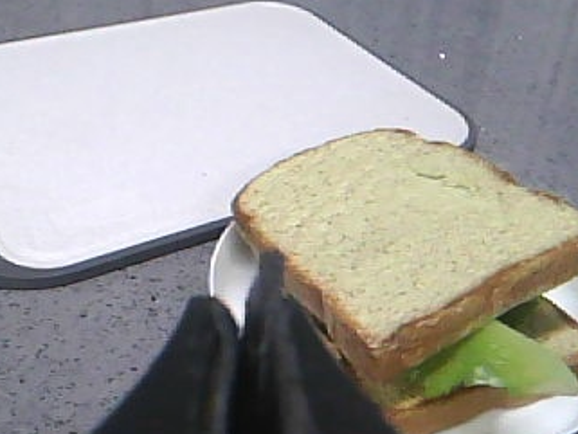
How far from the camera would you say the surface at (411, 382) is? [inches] 13.5
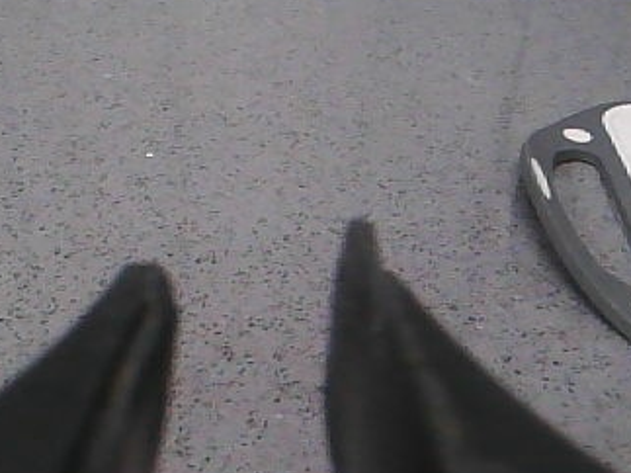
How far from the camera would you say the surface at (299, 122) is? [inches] 21.7
